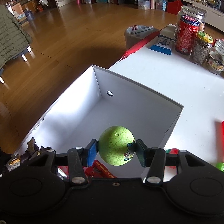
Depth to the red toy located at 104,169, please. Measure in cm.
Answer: About 23.0 centimeters
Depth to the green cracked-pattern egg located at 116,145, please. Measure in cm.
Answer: About 11.9 centimeters
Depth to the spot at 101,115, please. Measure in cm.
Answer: About 32.8 centimeters
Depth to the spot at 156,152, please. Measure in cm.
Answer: About 8.7 centimeters
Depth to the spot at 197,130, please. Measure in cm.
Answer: About 27.4 centimeters
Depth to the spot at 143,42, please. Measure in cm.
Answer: About 48.0 centimeters
